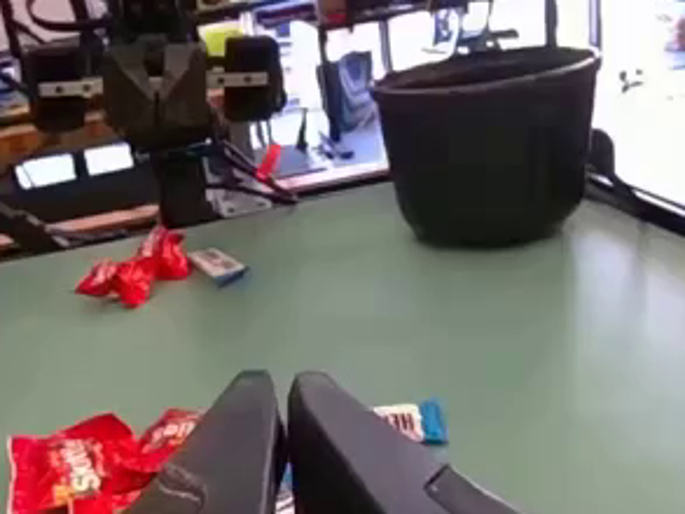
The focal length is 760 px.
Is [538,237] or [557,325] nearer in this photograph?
[557,325]

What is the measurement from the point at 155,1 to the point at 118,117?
94 millimetres

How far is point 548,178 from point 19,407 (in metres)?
0.417

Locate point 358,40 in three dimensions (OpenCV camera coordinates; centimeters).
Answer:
(5.4, -89.5, 323.6)

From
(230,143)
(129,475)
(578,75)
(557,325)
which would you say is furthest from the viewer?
(230,143)

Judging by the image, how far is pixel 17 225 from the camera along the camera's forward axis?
2.416 feet

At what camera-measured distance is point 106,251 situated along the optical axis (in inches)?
29.54

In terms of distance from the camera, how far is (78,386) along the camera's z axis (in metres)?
0.491

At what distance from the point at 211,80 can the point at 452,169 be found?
196mm

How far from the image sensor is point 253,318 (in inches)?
22.15

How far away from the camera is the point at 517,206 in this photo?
24.03 inches

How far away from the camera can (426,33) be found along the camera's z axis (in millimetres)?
3292

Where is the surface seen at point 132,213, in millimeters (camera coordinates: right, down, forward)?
(-235, -48, 826)

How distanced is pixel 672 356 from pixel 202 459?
435mm

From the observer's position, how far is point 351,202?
806 millimetres

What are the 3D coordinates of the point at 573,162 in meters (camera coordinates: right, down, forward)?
(0.171, -0.071, 0.609)

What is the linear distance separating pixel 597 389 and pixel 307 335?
18.7 centimetres

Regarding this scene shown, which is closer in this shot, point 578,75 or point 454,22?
point 578,75

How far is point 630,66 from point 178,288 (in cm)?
368.5

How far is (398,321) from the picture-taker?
53.4cm

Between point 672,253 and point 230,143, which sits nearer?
point 672,253

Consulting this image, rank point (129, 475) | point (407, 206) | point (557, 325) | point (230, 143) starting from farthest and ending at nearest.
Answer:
point (230, 143) > point (407, 206) > point (557, 325) > point (129, 475)

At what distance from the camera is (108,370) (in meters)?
0.509
